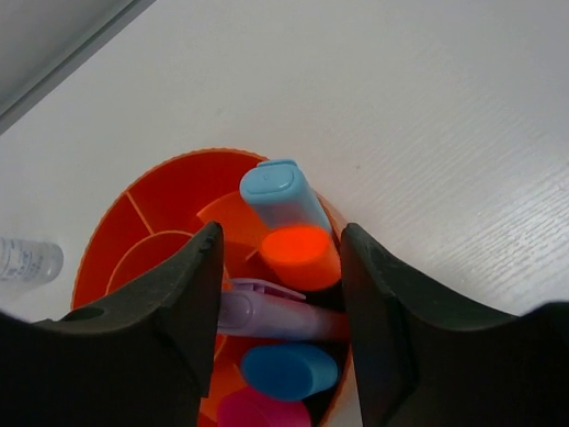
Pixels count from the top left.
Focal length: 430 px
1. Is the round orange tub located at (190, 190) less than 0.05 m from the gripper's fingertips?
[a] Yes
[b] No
b
